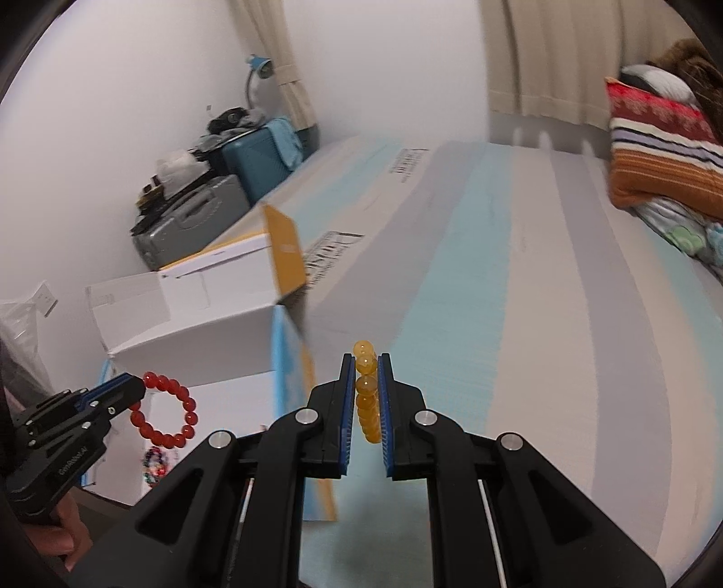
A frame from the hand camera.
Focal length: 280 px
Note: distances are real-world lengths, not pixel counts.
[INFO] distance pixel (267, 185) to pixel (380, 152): 486 millimetres
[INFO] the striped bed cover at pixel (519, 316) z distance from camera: 379 millimetres
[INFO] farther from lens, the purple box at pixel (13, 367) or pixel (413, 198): No purple box in this image
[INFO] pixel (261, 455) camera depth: 60 millimetres
